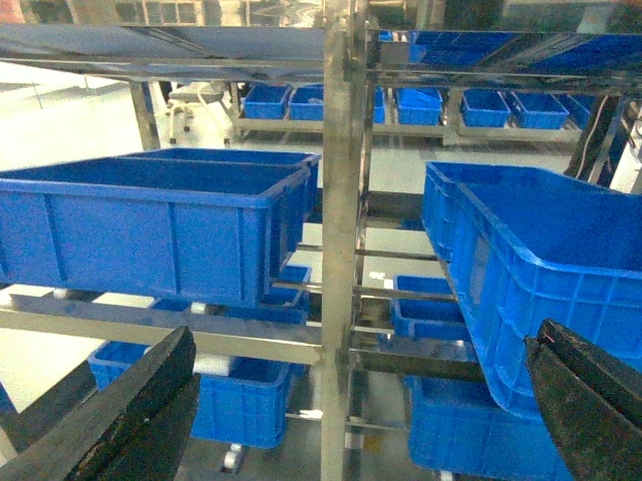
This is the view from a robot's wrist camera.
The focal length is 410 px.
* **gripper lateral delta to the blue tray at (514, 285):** Right: 18 centimetres
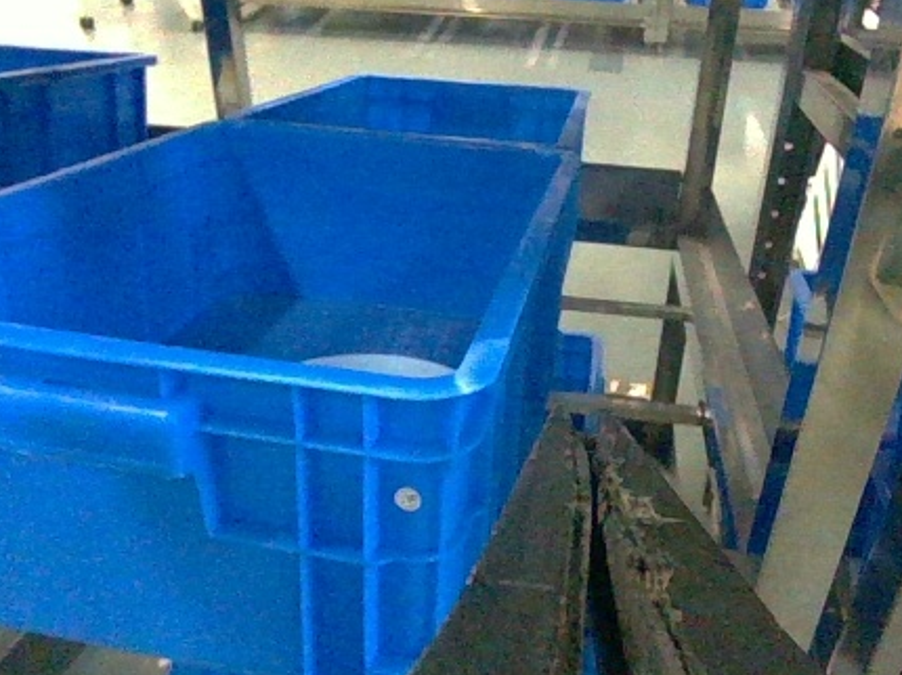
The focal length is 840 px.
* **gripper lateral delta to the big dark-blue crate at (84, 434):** Left: 17 centimetres
